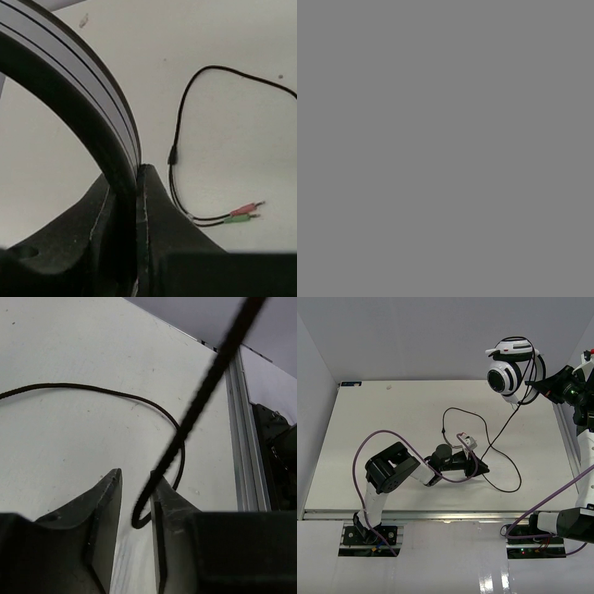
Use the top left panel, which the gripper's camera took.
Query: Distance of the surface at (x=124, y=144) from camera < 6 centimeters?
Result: no
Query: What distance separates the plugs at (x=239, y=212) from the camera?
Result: 53.7 centimeters
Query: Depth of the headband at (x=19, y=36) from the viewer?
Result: 9.8 centimeters
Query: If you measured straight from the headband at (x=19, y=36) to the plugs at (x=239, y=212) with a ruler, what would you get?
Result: 47.4 centimeters
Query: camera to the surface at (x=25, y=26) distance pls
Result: 10.2 centimeters
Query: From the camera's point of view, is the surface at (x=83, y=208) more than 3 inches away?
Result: yes
